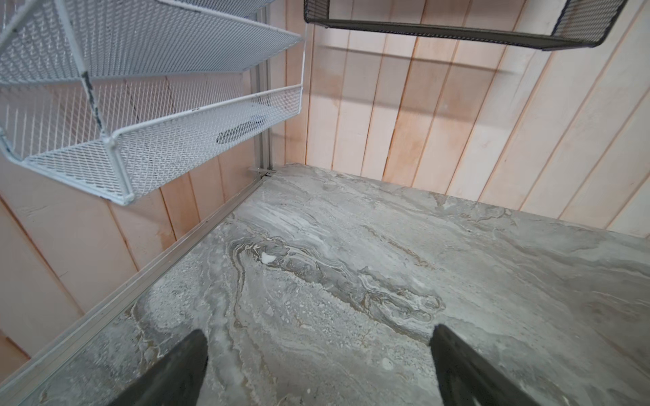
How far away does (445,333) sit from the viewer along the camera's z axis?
8.4 cm

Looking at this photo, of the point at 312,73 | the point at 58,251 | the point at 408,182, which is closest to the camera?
the point at 58,251

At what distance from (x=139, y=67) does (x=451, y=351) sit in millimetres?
330

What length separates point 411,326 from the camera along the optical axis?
248mm

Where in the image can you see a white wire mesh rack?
(147, 140)

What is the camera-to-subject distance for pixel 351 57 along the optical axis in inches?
17.25

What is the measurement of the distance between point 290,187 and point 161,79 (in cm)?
25.6

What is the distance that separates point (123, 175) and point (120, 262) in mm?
221

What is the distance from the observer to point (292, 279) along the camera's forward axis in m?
0.283

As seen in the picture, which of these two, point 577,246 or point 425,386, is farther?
point 577,246

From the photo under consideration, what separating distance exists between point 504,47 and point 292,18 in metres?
0.373

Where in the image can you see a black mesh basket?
(456, 31)

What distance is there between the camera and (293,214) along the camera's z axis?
0.395 m

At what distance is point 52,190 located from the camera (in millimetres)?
222

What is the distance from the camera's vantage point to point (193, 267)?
28.8 centimetres

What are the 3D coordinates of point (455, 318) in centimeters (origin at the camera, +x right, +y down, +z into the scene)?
(15.7, 11.7, 25.9)

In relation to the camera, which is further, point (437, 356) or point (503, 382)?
point (437, 356)

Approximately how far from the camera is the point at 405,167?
49.9cm

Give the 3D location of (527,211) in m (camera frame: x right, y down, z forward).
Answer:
(0.427, 0.004, 0.464)
